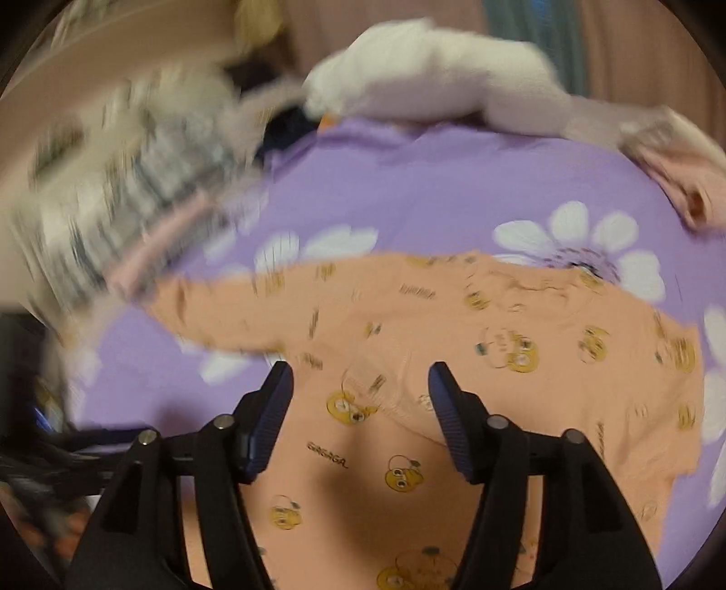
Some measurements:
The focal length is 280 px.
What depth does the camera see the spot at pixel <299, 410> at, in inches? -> Roughly 8.0 in.
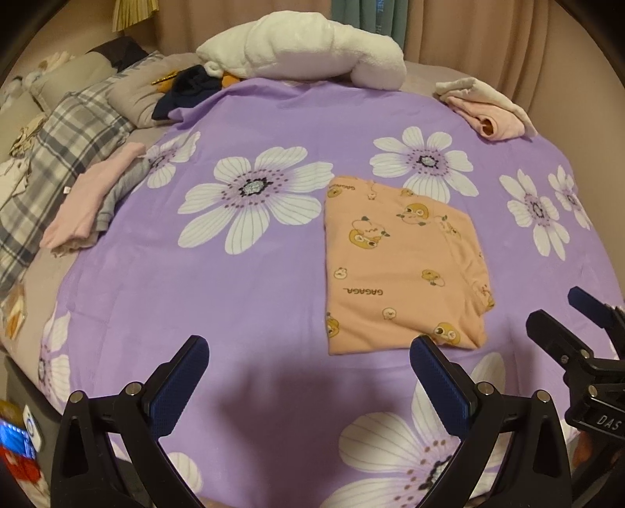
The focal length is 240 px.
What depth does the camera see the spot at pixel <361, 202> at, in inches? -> Roughly 11.8 in.
